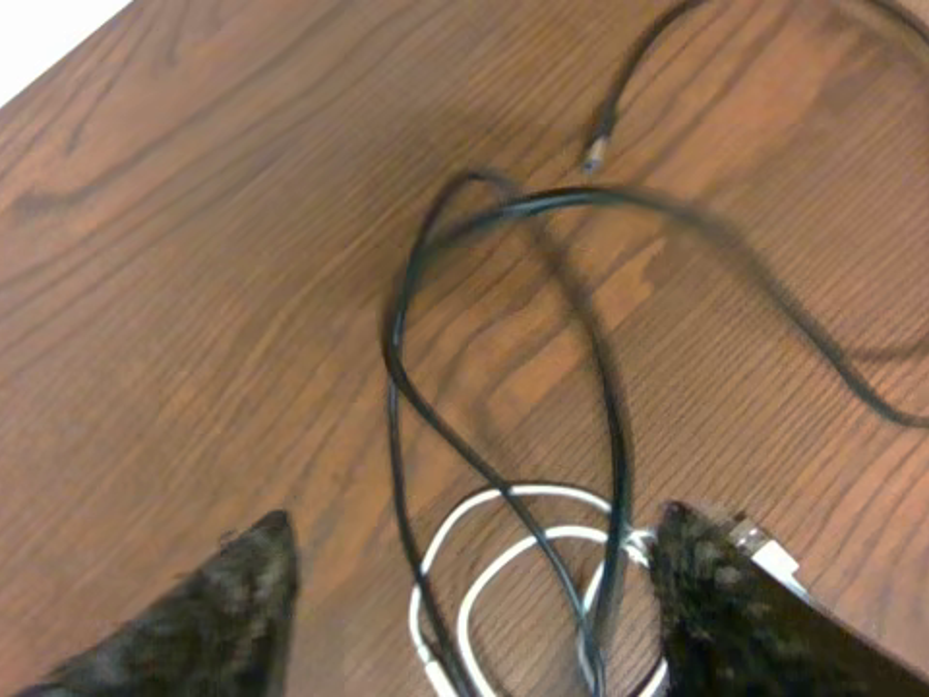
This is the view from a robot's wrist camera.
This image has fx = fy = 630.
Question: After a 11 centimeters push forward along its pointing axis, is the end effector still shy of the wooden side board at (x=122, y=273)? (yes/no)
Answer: yes

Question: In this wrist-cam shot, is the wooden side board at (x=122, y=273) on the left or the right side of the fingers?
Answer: left

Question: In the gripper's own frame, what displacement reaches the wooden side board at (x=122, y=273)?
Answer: left 18.5 centimeters; down 3.4 centimeters; forward 25.0 centimeters

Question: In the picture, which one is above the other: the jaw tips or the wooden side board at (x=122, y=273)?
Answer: the wooden side board at (x=122, y=273)

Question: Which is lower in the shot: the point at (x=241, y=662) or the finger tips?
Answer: the point at (x=241, y=662)

